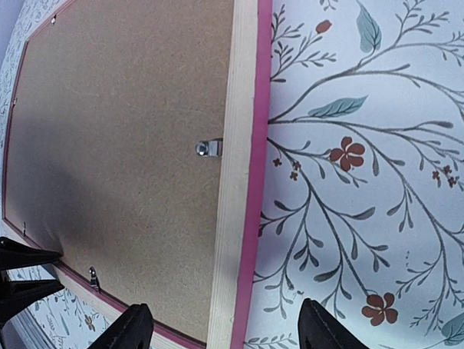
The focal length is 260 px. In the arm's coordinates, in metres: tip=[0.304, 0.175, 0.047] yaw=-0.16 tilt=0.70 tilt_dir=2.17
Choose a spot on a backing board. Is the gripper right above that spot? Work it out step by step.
Backing board: pixel (119, 114)
Where the gripper would land: (262, 285)
Offset right in the picture: about -0.097 m
Offset up in the picture: about 0.106 m
Picture right, in the arm's axes = (cos(yaw), sin(yaw)) = (cos(-0.16), sin(-0.16)) = (0.987, -0.159)
Picture up, in the arm's axes = (-sin(yaw), cos(yaw)) = (0.159, 0.987)
Move = offset right * picture right + offset up * picture up = -0.097 * (0.987, -0.159) + 0.106 * (0.159, 0.987) = (-0.079, 0.120) m
Target = tip + move = (0.304, 0.175) + (-0.079, 0.120) = (0.225, 0.295) m
Length of the move = sqrt((-0.079)^2 + 0.120^2) = 0.144 m
Lined up (within 0.02 m)? 0.144 >= 0.02, so no
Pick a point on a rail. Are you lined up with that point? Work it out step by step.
Rail: pixel (244, 114)
Where the gripper would land: (262, 285)
Offset right in the picture: about -0.001 m
Offset up in the picture: about 0.085 m
Picture right, in the arm's axes = (cos(yaw), sin(yaw)) = (cos(-0.16), sin(-0.16)) = (0.987, -0.159)
Picture up, in the arm's axes = (-sin(yaw), cos(yaw)) = (0.159, 0.987)
Move = offset right * picture right + offset up * picture up = -0.001 * (0.987, -0.159) + 0.085 * (0.159, 0.987) = (0.013, 0.084) m
Target = tip + move = (0.304, 0.175) + (0.013, 0.084) = (0.317, 0.259) m
Length of the move = sqrt(0.013^2 + 0.084^2) = 0.085 m
Lined up (within 0.02 m)? 0.085 >= 0.02, so no
